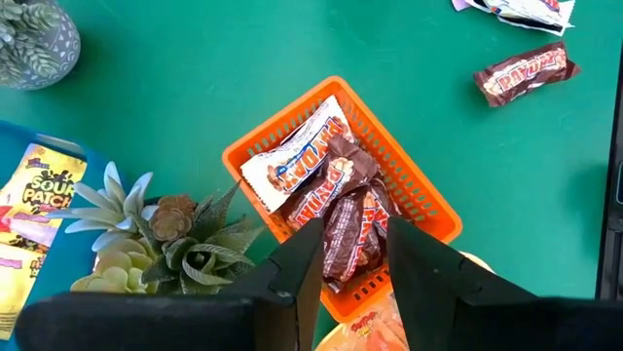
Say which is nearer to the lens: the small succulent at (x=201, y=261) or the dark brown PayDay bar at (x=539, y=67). small succulent
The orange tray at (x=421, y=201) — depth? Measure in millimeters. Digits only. 242
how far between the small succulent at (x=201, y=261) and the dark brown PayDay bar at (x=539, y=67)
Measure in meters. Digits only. 0.323
